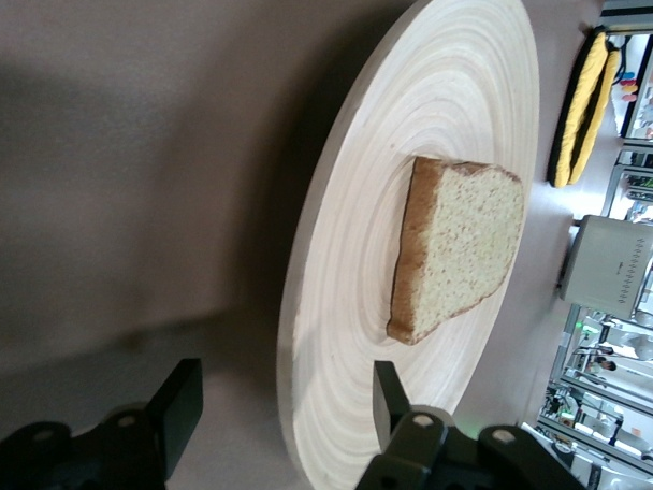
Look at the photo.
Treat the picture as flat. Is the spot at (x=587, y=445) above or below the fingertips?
Below.
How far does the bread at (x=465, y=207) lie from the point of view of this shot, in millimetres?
276
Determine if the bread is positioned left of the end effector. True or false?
False.
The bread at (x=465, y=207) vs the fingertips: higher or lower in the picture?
Higher.
